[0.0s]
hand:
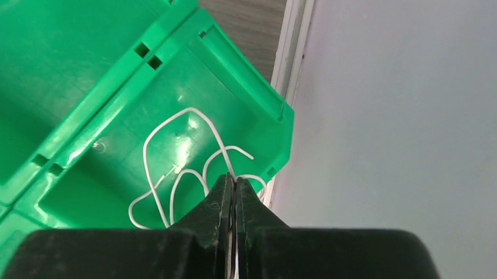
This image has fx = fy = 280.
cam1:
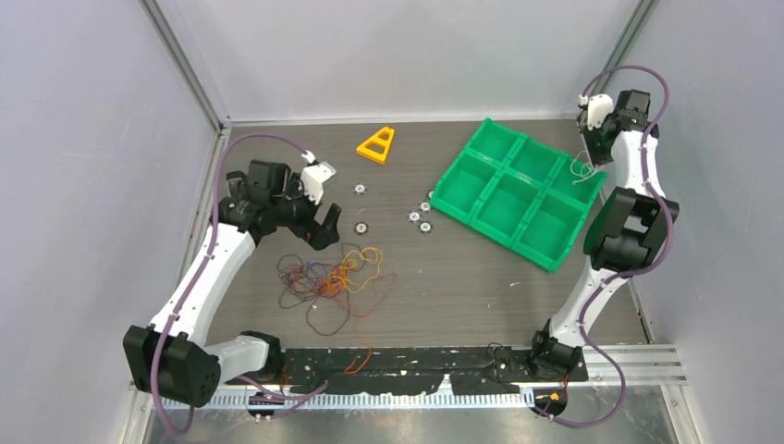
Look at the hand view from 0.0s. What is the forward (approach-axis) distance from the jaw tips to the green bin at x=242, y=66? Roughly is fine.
0.11 m
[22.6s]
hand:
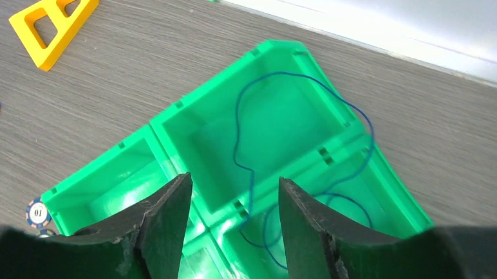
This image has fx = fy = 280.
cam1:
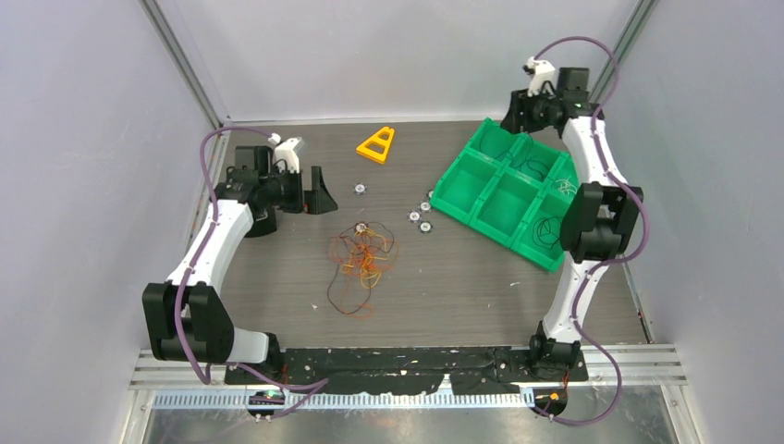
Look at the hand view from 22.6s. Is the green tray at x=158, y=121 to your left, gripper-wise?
Yes
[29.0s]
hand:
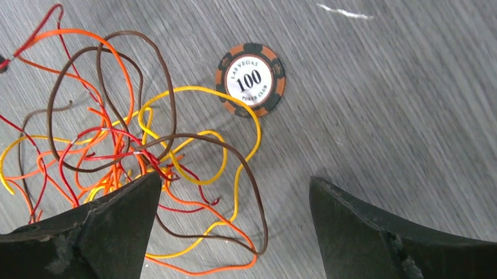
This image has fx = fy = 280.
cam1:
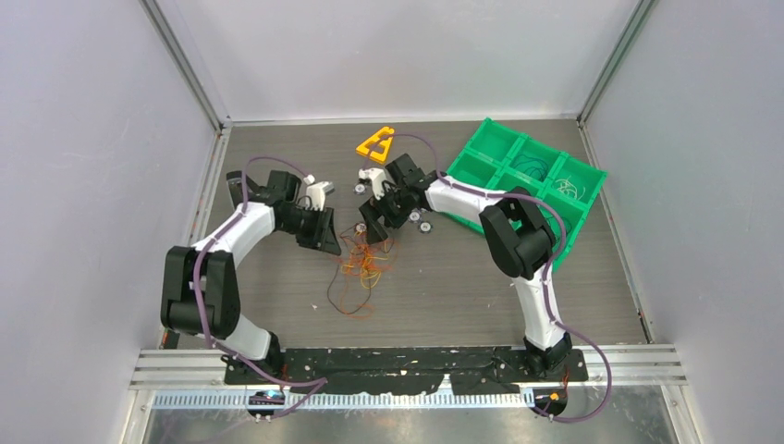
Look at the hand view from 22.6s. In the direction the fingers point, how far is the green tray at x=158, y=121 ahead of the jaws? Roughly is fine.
0.11 m
